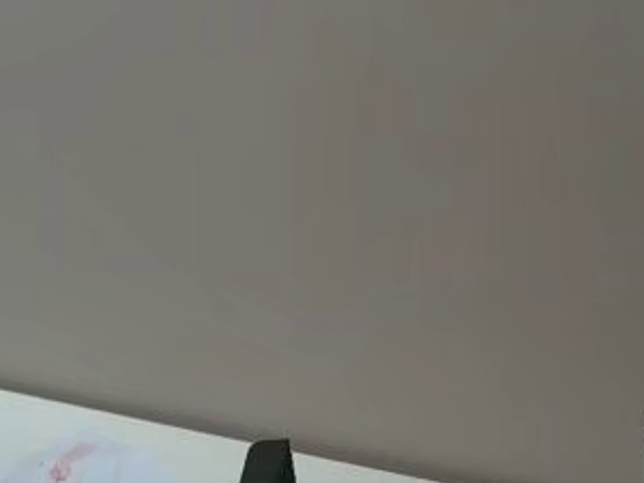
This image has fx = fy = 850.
Depth reading at pixel column 252, row 413?
A. 54.0 cm
B. 119.9 cm
C. 178.7 cm
D. 80.5 cm
=> A
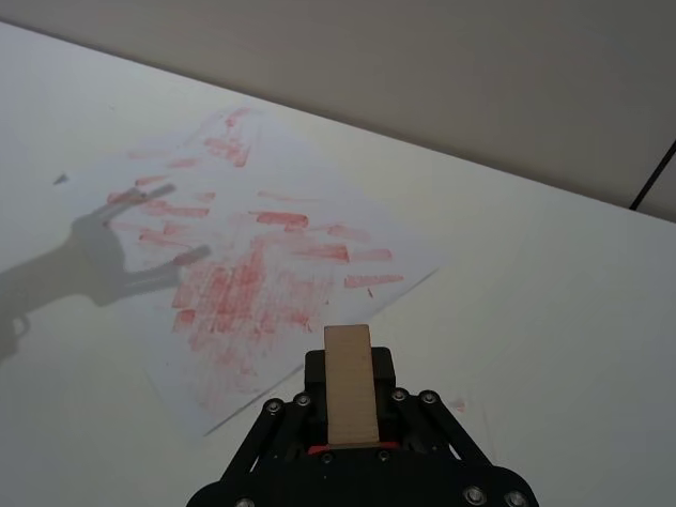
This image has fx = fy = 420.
Depth reading at pixel column 317, row 365?
A. 27.5 cm
B. 15.6 cm
=> B
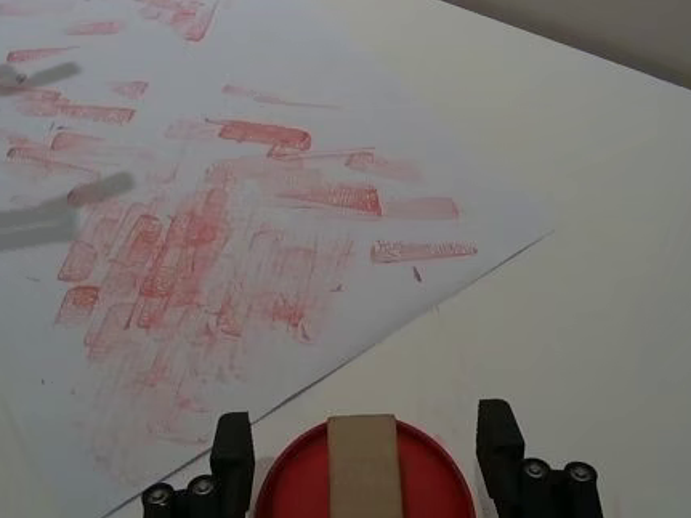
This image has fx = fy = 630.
Depth reading at pixel column 153, row 425?
A. 4.6 cm
B. 7.6 cm
C. 21.0 cm
D. 12.7 cm
=> C
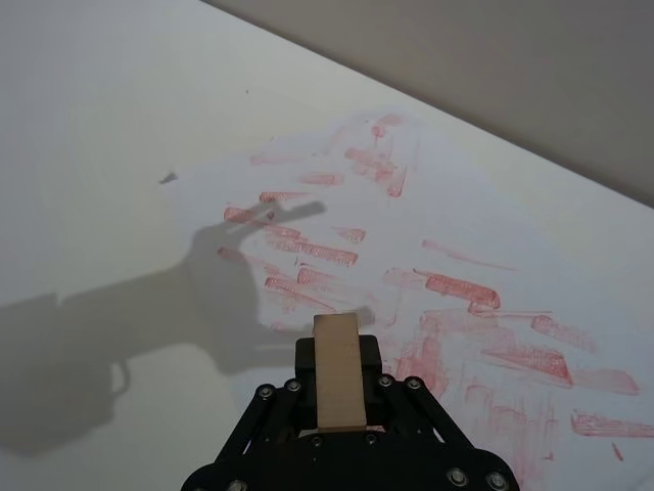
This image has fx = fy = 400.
Depth reading at the stamp @ column 337, row 373?
A. 14.5 cm
B. 21.7 cm
C. 9.7 cm
=> A
